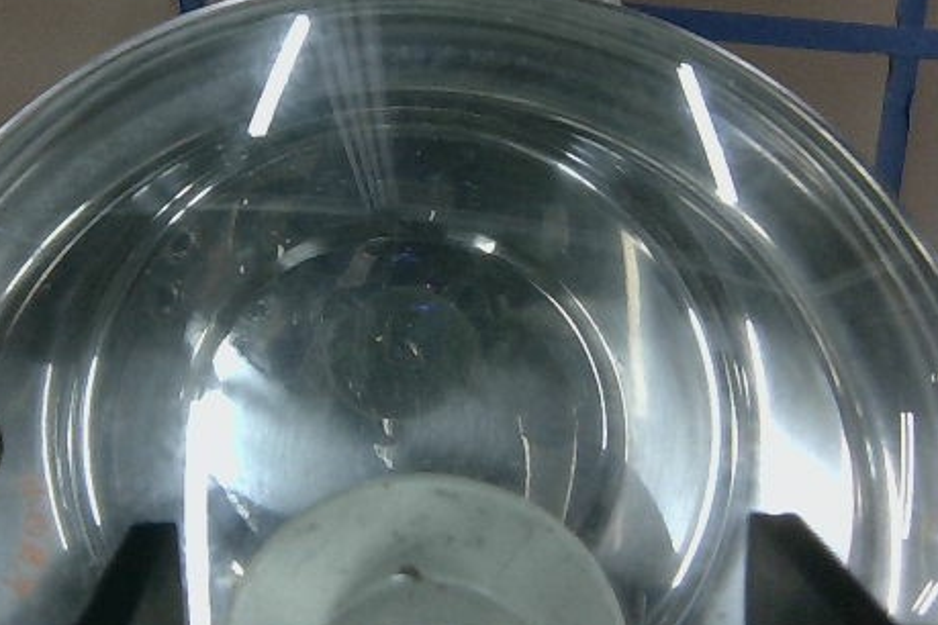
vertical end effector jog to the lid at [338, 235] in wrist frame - up by 4.0 cm
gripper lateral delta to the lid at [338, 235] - left by 2.5 cm
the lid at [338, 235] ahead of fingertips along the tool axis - 8.4 cm
